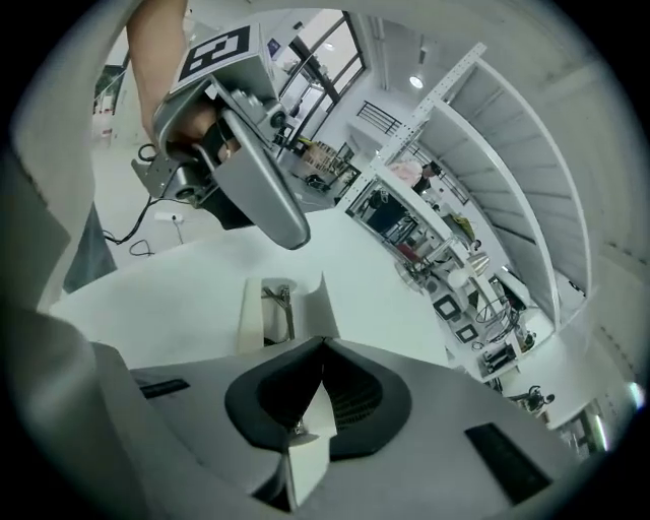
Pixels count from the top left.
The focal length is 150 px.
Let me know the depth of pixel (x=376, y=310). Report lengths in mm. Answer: 297 mm.
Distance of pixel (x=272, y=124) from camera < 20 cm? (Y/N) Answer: Y.
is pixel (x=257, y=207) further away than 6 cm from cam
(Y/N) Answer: Y.
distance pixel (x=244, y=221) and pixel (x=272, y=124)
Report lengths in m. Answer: 0.10 m.
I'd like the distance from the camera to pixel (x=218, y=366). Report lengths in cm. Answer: 5 cm.
